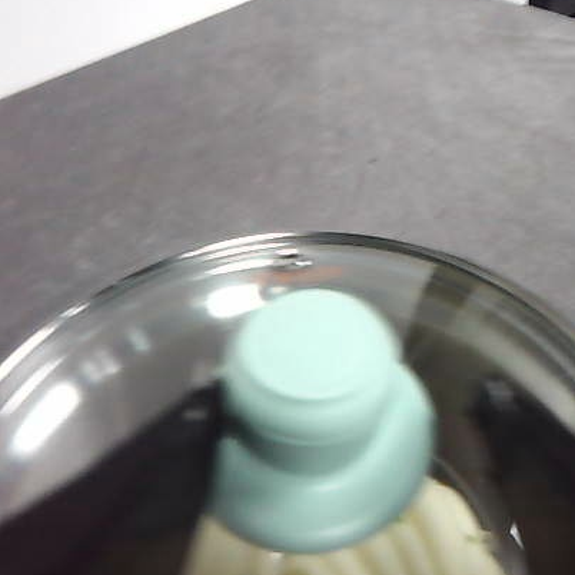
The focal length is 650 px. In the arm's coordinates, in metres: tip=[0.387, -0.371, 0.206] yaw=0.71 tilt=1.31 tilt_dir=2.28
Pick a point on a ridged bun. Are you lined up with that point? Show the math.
Ridged bun: pixel (356, 561)
Going straight down, the gripper lands at: (357, 398)
Error right in the image ≈ -0.001 m
Error up in the image ≈ -0.006 m
Image right, in the arm's axes = (cos(yaw), sin(yaw)) = (cos(0.71), sin(0.71)) = (0.758, 0.652)
Image up, in the arm's axes = (-sin(yaw), cos(yaw)) = (-0.652, 0.758)
Move = error right × image right + error up × image up = -0.001 × (0.758, 0.652) + (-0.006) × (-0.652, 0.758) = (0.003, -0.005) m
Target = tip + move = (0.387, -0.371) + (0.003, -0.005) = (0.390, -0.376) m
Length of the move = √(0.003² + (-0.005)²) = 0.006 m
Lined up (within 0.02 m)? 0.006 < 0.02, so yes
